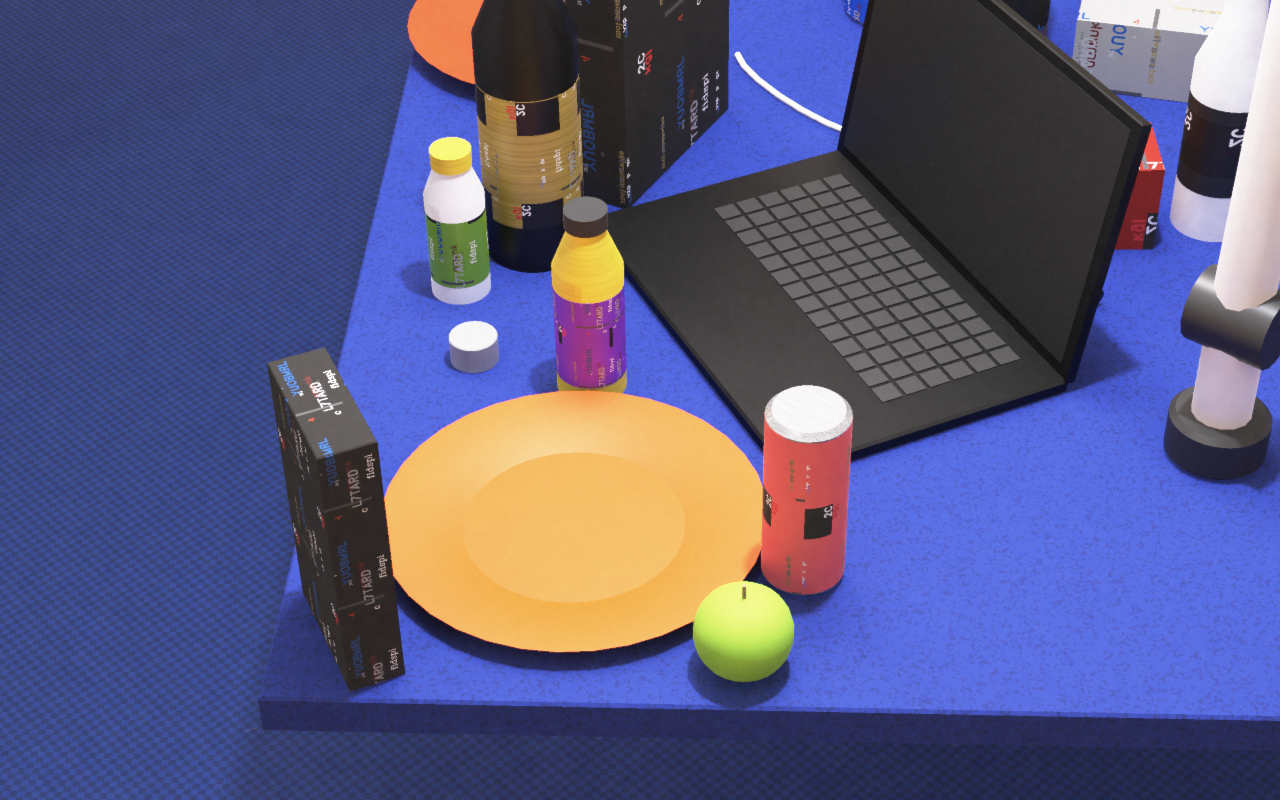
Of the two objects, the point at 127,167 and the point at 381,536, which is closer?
the point at 381,536

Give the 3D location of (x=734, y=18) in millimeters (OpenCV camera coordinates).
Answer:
(84, -338, 1972)

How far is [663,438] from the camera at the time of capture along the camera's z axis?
4.948 ft

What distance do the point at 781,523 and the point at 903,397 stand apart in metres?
0.210

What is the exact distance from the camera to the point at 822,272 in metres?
1.652

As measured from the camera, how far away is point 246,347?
2.950 meters

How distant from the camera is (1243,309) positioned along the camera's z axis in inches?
55.40

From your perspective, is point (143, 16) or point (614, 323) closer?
point (614, 323)

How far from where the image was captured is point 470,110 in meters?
1.860

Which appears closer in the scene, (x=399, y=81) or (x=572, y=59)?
(x=572, y=59)

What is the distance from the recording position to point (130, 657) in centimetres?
250.8

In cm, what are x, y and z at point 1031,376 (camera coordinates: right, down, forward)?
(27.3, -1.6, 155.2)

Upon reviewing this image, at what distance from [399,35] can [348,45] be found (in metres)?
0.085

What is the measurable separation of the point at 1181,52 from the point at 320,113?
1841mm

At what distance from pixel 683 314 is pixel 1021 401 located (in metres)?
0.252

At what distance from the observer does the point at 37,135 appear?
3367 millimetres

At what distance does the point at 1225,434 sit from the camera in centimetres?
146.4
